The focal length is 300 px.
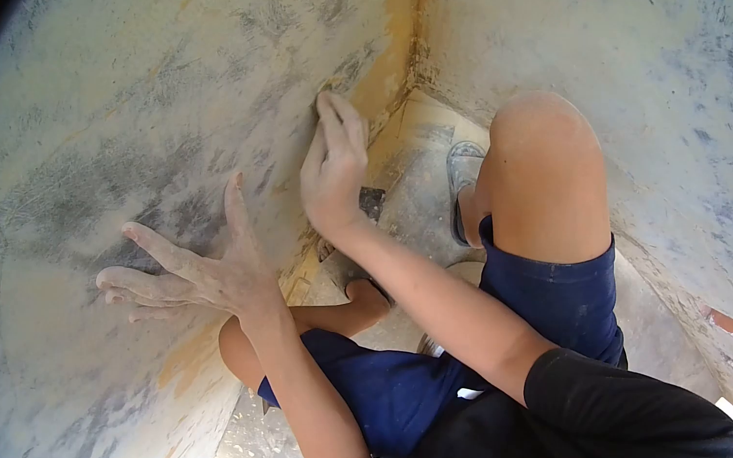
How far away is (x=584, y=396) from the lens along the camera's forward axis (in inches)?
6.68

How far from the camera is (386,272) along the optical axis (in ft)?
1.088

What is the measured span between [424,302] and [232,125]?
0.255 meters

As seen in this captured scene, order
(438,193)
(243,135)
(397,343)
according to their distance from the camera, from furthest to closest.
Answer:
(397,343) → (438,193) → (243,135)

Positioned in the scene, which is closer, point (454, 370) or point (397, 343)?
point (454, 370)

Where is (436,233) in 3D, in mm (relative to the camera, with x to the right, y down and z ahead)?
(189, 13, 799)

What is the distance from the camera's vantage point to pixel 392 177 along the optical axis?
784 mm

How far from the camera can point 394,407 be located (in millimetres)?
354

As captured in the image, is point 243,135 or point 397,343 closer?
point 243,135

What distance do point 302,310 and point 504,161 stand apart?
423mm

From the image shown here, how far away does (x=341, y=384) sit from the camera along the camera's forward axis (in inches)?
14.43

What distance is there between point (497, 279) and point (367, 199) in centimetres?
51.0

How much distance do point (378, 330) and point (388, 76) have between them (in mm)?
678

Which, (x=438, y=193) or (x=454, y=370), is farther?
(x=438, y=193)

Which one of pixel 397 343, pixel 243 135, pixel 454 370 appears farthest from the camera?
pixel 397 343

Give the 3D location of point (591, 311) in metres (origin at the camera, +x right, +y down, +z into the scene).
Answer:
(0.231, 0.084, 0.238)

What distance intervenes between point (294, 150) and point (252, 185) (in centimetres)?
7.5

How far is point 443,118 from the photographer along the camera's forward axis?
2.430 ft

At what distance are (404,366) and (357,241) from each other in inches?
8.19

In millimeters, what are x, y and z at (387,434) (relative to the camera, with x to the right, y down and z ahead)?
(20, 276, 335)

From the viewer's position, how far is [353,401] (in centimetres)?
35.4

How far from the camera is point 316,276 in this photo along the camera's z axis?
858 millimetres

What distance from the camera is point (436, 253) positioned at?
80.5 centimetres
